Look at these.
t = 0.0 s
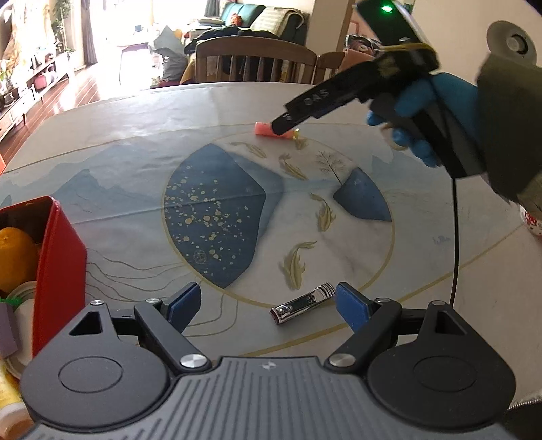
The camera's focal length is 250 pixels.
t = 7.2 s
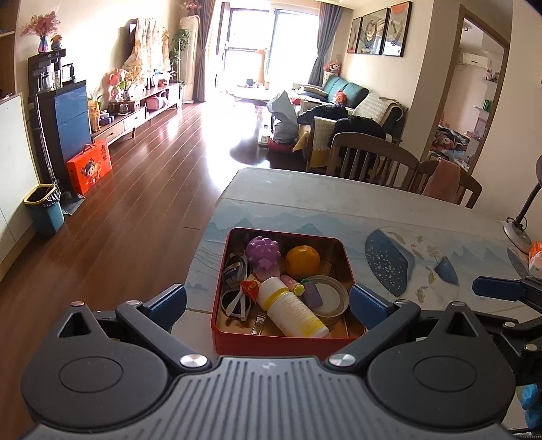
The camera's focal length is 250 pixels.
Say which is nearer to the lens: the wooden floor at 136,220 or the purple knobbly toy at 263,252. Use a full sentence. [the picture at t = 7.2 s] Of the wooden floor at 136,220 and the purple knobbly toy at 263,252, the shallower in depth is the purple knobbly toy.
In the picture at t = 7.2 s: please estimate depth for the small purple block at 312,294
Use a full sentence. The camera sees the small purple block at 312,294 at a depth of 12.9 inches.
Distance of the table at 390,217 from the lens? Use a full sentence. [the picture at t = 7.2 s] The distance from the camera to the table at 390,217 is 22.9 inches.
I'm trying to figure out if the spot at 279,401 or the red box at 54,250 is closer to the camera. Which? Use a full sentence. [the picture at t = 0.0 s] Measured from the camera, the closer of the spot at 279,401 and the red box at 54,250 is the spot at 279,401.
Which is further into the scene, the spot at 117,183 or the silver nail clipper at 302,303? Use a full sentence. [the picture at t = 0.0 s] Between the silver nail clipper at 302,303 and the spot at 117,183, the one that lies farther from the camera is the spot at 117,183.
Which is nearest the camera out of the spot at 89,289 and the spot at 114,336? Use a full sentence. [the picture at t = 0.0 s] Looking at the spot at 89,289 and the spot at 114,336, what sits nearer the lens is the spot at 114,336.
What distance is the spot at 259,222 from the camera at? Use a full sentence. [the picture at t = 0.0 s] The camera is separated from the spot at 259,222 by 8.9 inches.
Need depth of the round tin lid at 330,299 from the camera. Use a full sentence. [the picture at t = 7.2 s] The distance between the lens and the round tin lid at 330,299 is 13.2 inches.
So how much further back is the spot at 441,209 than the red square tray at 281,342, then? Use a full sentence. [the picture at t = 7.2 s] The additional distance from the camera to the spot at 441,209, beyond the red square tray at 281,342, is 16.5 inches.
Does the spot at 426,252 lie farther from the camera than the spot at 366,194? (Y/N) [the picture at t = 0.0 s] N.
